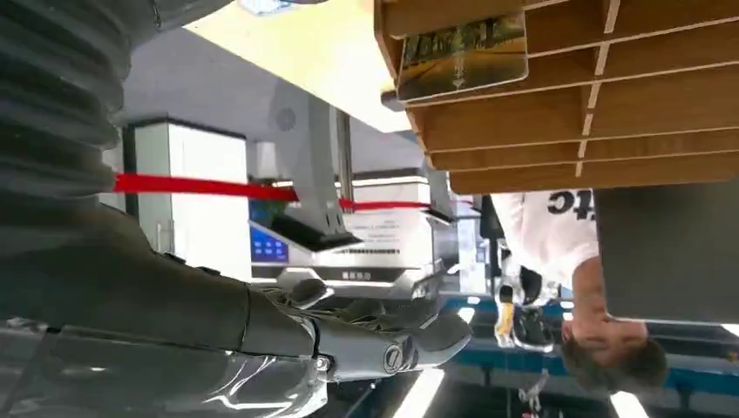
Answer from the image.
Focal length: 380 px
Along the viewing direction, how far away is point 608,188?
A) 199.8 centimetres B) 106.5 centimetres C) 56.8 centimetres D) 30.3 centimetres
D
